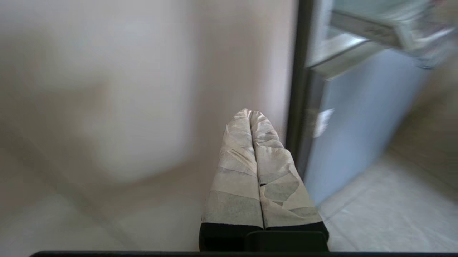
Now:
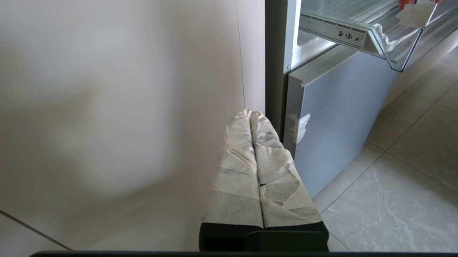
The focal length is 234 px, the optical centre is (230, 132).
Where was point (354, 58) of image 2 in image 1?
[381, 56]
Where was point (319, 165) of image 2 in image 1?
[335, 164]
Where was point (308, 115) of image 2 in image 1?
[331, 109]
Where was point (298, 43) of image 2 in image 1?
[325, 38]
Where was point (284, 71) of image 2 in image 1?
[307, 65]
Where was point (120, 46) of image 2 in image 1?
[159, 29]
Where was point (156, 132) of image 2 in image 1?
[182, 113]
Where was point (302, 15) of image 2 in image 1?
[332, 11]
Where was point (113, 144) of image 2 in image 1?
[144, 121]
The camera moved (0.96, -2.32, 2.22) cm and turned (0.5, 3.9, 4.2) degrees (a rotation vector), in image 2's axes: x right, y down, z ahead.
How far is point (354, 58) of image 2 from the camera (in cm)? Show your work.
Match in image 1: (381, 56)
Lens distortion: small
Corrected for the turn = (381, 56) rotated by (-0.5, -3.9, -4.2) degrees = (353, 51)
Shift in y = 51 - 58 = -7 px, too small to triangulate
Depth: about 57.8 cm
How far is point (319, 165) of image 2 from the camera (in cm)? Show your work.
Match in image 1: (335, 164)
Lens distortion: small
Corrected for the turn = (335, 164) rotated by (-0.5, -3.9, -4.2) degrees = (319, 158)
Shift in y = 158 - 165 = -7 px, too small to triangulate
Depth: about 87.3 cm
